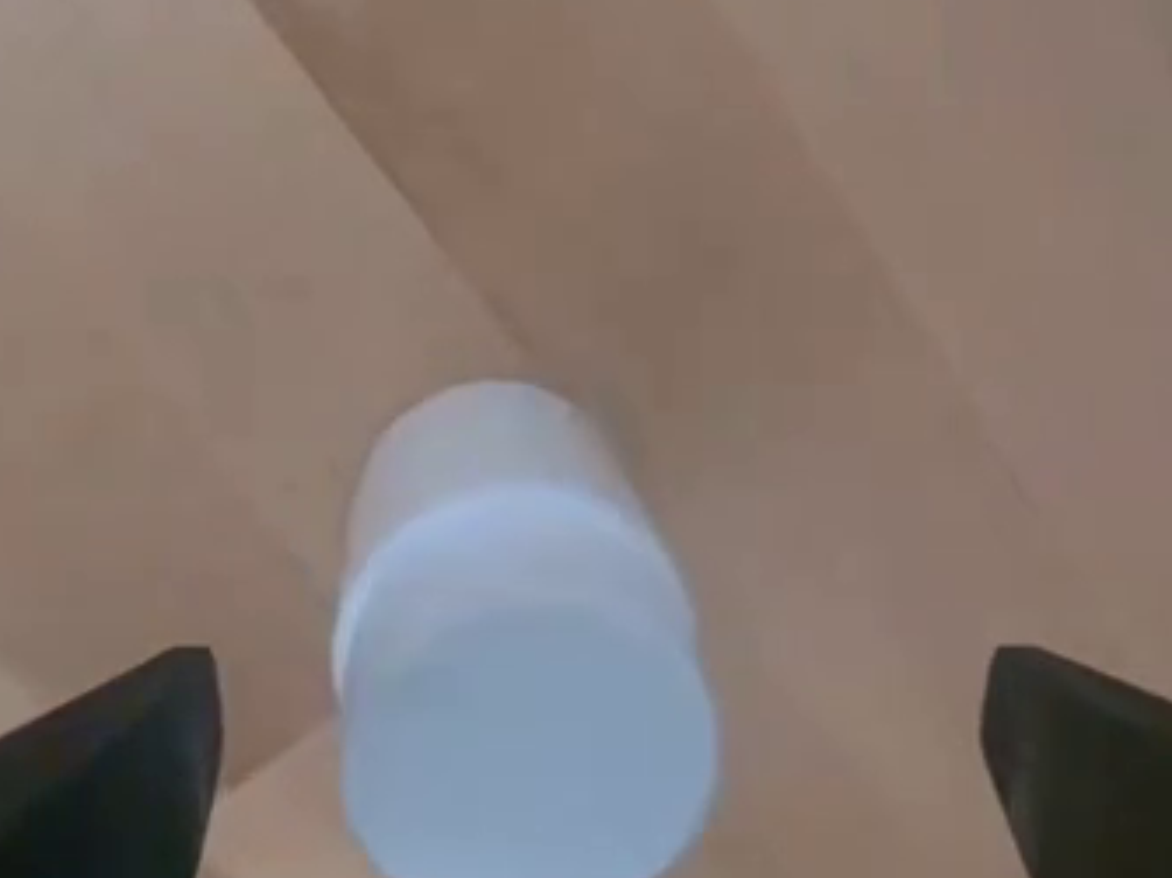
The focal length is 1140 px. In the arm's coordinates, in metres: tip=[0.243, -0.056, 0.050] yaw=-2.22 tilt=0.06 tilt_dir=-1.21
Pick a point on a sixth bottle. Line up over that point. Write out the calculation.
Sixth bottle: pixel (523, 659)
Going straight down, the gripper lands at: (584, 699)
Error right in the picture ≈ -0.007 m
Error up in the picture ≈ 0.012 m
Picture right, in the arm's axes = (cos(yaw), sin(yaw)) = (cos(-2.22), sin(-2.22)) = (-0.605, -0.797)
Picture up, in the arm's axes = (-sin(yaw), cos(yaw)) = (0.797, -0.605)
Move = error right * picture right + error up * picture up = -0.007 * (-0.605, -0.797) + 0.012 * (0.797, -0.605) = (0.014, -0.002) m
New position = tip + move = (0.243, -0.056) + (0.014, -0.002) = (0.257, -0.058) m
Distance to move = sqrt(0.014^2 + (-0.002)^2) = 0.014 m
Lined up to begin with (within 0.02 m)? 0.014 < 0.02, so yes
